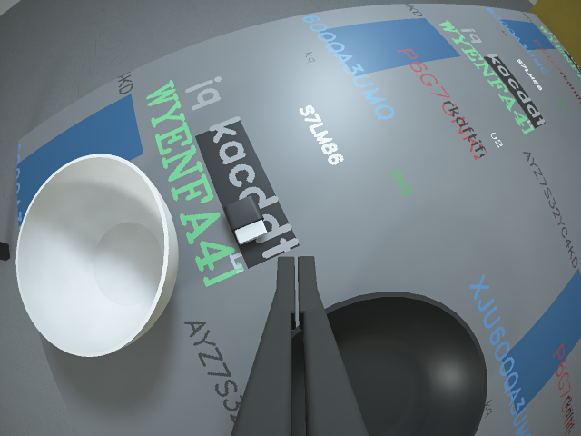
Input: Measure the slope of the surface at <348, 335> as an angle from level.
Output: approximately 39°
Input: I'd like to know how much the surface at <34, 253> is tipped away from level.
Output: approximately 81°
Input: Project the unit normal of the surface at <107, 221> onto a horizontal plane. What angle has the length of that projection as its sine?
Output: approximately 49°
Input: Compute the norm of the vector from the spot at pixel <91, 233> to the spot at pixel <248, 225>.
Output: approximately 119 millimetres
